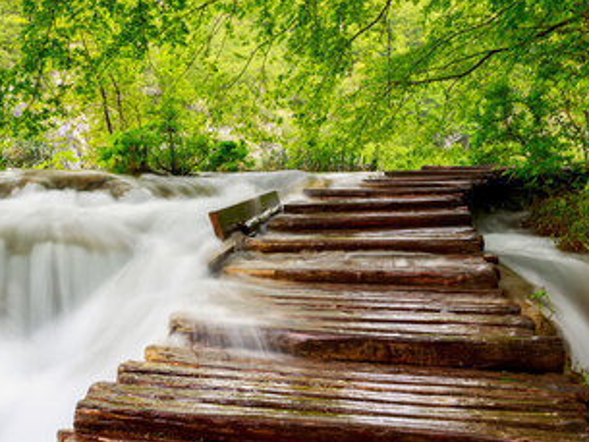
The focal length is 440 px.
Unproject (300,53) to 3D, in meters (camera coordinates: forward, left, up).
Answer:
(5.35, -0.02, 2.05)

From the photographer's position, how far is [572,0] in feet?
13.1

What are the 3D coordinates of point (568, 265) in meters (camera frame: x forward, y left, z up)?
(5.26, -2.98, -0.48)

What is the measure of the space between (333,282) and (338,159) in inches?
432

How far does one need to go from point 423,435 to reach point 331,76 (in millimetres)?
4687

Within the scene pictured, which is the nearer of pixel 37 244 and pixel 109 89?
pixel 37 244

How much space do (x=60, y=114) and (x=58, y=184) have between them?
17.6 ft

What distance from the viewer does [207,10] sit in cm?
492

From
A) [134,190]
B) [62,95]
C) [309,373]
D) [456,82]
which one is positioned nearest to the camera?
[309,373]

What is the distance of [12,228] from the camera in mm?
5287

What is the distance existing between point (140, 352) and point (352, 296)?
1.69 meters

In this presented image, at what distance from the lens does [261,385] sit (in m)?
1.94

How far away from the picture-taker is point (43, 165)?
467 inches

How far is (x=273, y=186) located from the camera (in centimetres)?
972

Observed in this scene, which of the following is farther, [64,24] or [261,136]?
[261,136]

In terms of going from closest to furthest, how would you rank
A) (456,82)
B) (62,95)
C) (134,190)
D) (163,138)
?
(62,95), (456,82), (134,190), (163,138)

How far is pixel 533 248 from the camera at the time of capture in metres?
6.31

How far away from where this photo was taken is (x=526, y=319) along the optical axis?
245 cm

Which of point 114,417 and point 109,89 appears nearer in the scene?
point 114,417

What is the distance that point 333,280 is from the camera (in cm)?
314

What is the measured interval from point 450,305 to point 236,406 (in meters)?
1.44

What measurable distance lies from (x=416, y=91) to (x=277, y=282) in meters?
4.22

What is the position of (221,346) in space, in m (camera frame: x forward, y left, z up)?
(2.34, 0.41, -0.67)
